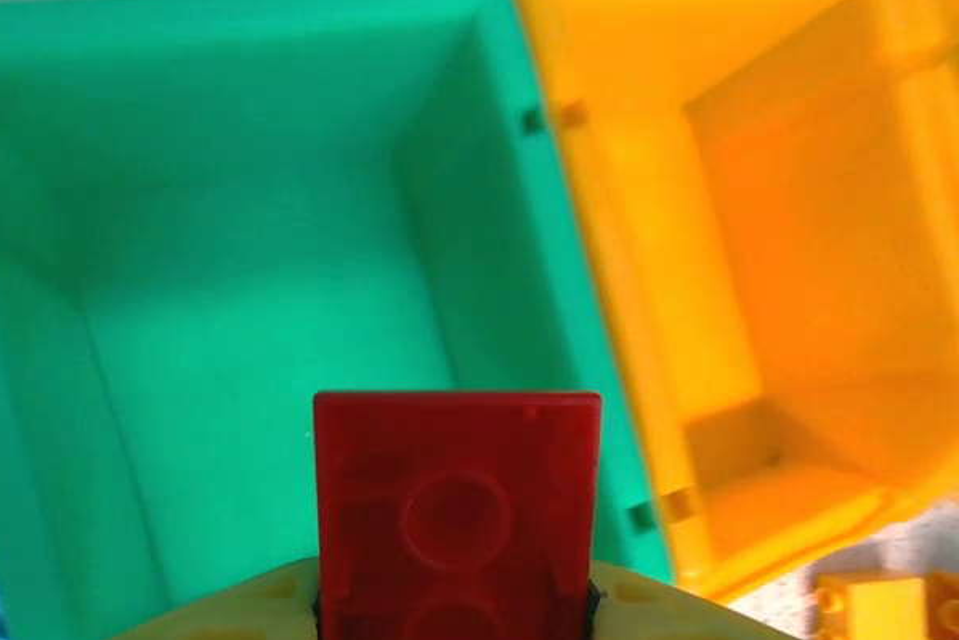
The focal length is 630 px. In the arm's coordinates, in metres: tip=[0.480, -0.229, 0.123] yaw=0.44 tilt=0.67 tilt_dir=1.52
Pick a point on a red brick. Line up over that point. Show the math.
Red brick: pixel (457, 536)
Spot straight below the gripper: (454, 595)
Offset right in the image ≈ -0.008 m
Offset up in the image ≈ 0.013 m
Image right, in the arm's axes = (cos(yaw), sin(yaw)) = (cos(0.44), sin(0.44)) = (0.905, 0.426)
Image up, in the arm's axes = (-sin(yaw), cos(yaw)) = (-0.426, 0.905)
Move = offset right · image right + offset up · image up = -0.008 · (0.905, 0.426) + 0.013 · (-0.426, 0.905) = (-0.013, 0.008) m
Target = tip + move = (0.480, -0.229) + (-0.013, 0.008) = (0.467, -0.221) m
Length of the move = √((-0.013)² + 0.008²) = 0.015 m
Lined up already (within 0.02 m)? 0.015 < 0.02, so yes
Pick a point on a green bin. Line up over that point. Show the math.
Green bin: pixel (29, 223)
Spot straight below the gripper: (454, 595)
Offset right in the image ≈ -0.076 m
Offset up in the image ≈ 0.069 m
Image right, in the arm's axes = (cos(yaw), sin(yaw)) = (cos(0.44), sin(0.44)) = (0.905, 0.426)
Image up, in the arm's axes = (-sin(yaw), cos(yaw)) = (-0.426, 0.905)
Move = offset right · image right + offset up · image up = -0.076 · (0.905, 0.426) + 0.069 · (-0.426, 0.905) = (-0.098, 0.030) m
Target = tip + move = (0.480, -0.229) + (-0.098, 0.030) = (0.382, -0.199) m
Length of the move = √((-0.098)² + 0.030²) = 0.102 m
Lined up already (within 0.02 m)? 0.102 ≥ 0.02, so no
